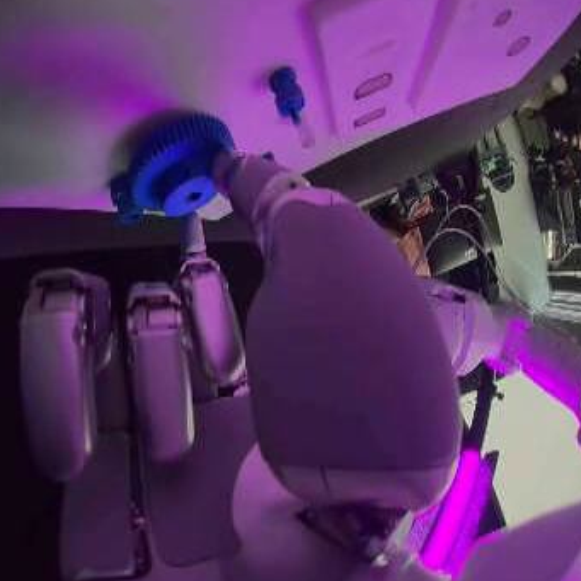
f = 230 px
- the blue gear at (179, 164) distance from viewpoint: 0.097 m
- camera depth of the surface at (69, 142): 0.059 m
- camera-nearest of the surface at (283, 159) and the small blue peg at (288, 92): The small blue peg at (288, 92)
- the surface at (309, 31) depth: 0.068 m
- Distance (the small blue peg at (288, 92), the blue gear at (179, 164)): 0.059 m
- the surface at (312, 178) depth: 0.259 m
